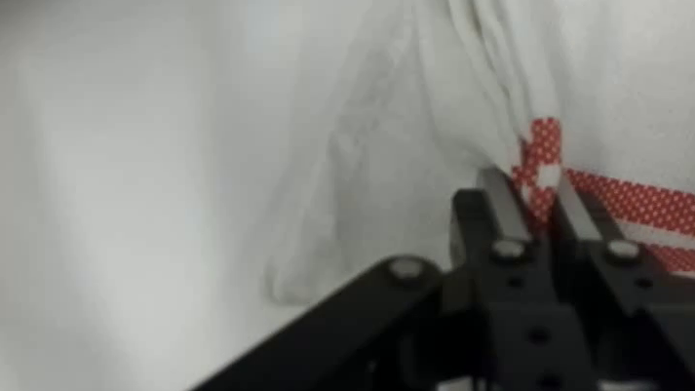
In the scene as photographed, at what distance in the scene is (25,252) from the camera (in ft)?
0.647

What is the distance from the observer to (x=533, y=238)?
135 mm

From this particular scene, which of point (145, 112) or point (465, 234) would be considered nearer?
point (465, 234)

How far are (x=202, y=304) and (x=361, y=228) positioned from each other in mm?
49

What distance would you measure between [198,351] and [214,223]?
36mm

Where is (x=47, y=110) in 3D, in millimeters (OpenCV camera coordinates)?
(-78, -22, 191)

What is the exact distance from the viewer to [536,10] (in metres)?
0.166

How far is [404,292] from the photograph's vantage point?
11.6cm

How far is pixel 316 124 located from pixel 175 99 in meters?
0.037

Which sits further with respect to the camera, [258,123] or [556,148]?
[258,123]

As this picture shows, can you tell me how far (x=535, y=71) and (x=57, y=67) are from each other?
0.122 metres

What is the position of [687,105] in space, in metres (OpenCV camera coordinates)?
(0.082, -0.022, 0.168)

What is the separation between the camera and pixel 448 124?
0.585ft

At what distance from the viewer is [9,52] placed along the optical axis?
0.188m

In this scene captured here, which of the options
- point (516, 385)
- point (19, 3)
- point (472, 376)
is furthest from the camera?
point (19, 3)

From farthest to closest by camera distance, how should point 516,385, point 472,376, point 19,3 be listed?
point 19,3
point 472,376
point 516,385

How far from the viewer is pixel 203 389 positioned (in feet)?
0.317

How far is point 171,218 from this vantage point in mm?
196

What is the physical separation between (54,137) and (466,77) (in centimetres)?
10.9

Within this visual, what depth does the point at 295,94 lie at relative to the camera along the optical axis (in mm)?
191

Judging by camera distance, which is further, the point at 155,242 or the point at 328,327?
the point at 155,242

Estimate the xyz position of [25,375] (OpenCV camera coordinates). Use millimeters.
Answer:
(-86, 48, 203)

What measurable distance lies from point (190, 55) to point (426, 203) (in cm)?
7.3
